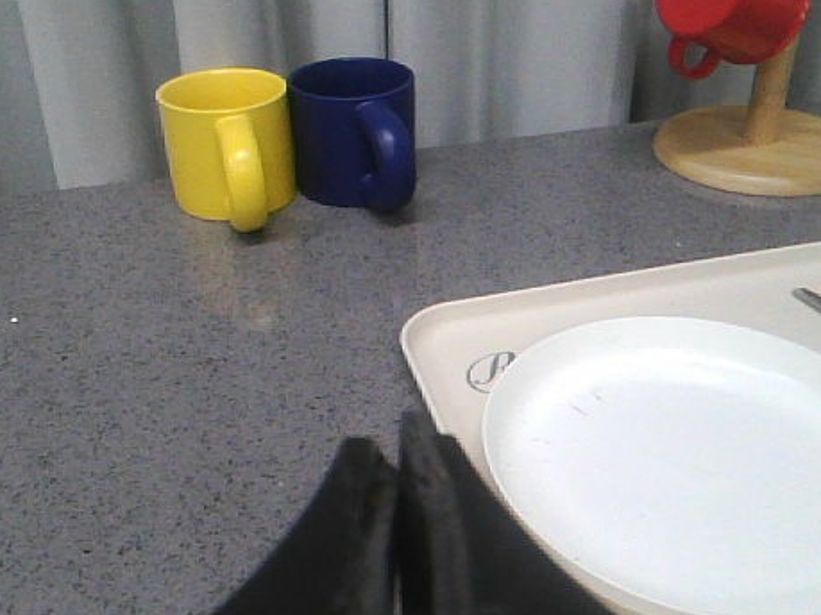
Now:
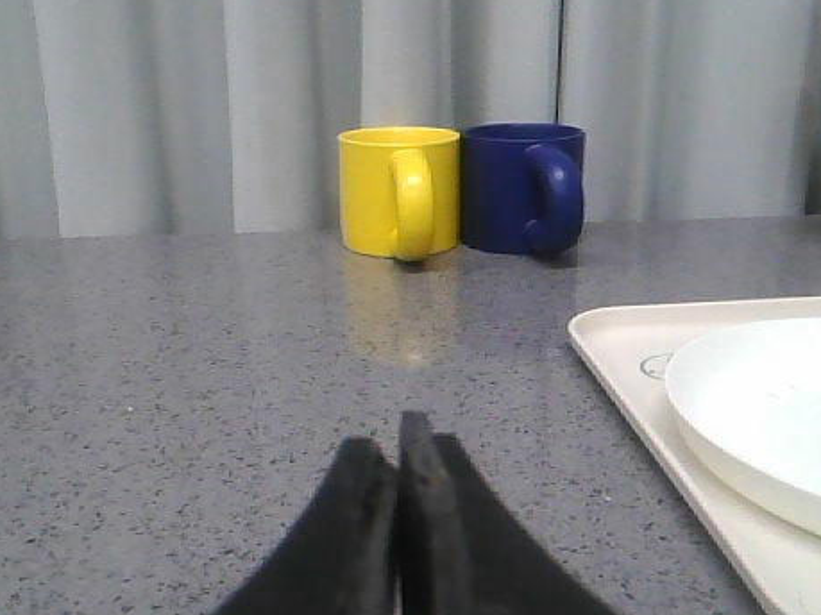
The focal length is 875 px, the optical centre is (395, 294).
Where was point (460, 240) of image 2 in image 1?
[298, 190]
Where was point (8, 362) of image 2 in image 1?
out of view
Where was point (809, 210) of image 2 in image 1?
[634, 113]
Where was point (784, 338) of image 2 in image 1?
[593, 340]
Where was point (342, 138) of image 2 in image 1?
[161, 98]
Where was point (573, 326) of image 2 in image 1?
[404, 335]
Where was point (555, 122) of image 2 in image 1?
[385, 54]
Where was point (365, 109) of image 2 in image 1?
[184, 53]
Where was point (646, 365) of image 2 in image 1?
[472, 373]
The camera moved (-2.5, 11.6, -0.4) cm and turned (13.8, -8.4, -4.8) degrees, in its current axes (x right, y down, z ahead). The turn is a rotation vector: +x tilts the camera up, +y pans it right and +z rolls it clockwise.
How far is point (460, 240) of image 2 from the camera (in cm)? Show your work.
Same point in image 1: (298, 190)
Lens distortion: small
Without the rotation = (298, 190) rotated by (-13.8, 8.4, 4.8) degrees = (427, 400)
Disparity in y = 400 - 240 = 160 px
Pixels from centre = 400 - 294 = 106 px
Depth = (focal length · move down - pixels from centre · move ahead) / disparity = (875 · 11.6 - 106 · (-0.4)) / 160 = (10150 - (-42.4)) / 160 = 10192.4 / 160 = 63.7 cm
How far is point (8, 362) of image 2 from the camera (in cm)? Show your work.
Same point in image 1: out of view, so can't triangulate
Depth ≈ 44.6 cm
